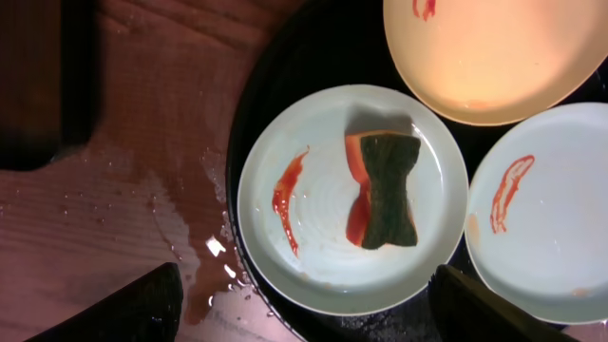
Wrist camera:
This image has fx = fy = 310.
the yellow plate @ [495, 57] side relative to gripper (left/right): right
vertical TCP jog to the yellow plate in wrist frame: 5 cm up
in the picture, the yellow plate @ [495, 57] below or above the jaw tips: above
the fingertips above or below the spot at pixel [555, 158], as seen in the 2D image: below
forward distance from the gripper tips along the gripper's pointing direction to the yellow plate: 19 cm
